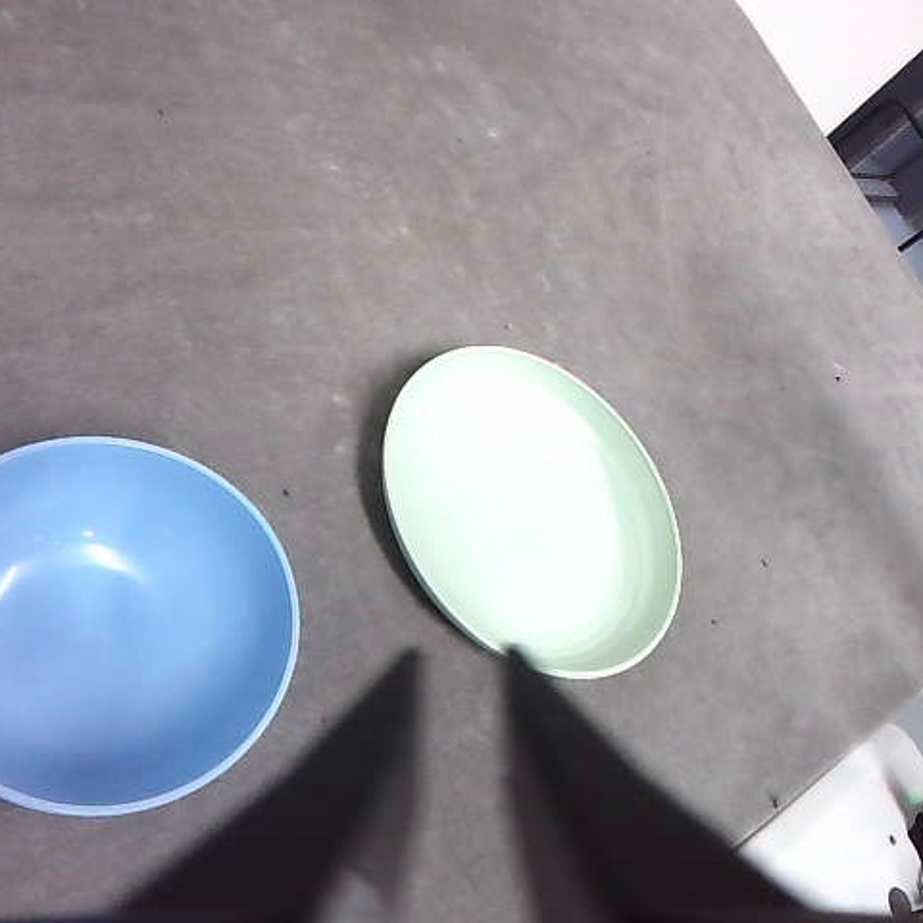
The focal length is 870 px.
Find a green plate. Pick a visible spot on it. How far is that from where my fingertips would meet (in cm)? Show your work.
Where the fingertips would meet: pixel (471, 672), depth ≈ 12.3 cm
Green plate: pixel (533, 518), depth ≈ 49.9 cm
Forward = object depth − fingertip depth = 49.9 − 12.3 = 37.6 cm
Right of the fingertips ≈ 3.8 cm
Down from the fingertips ≈ 0.2 cm
Total distance = √(forward² + right² + down²) = √(37.6² + 3.8² + 0.2²) = 37.8 cm
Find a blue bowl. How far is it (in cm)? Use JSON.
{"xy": [93, 616], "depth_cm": 34.7}
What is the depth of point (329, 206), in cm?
53.7
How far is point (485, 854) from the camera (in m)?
0.398
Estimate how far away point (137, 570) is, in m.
0.361
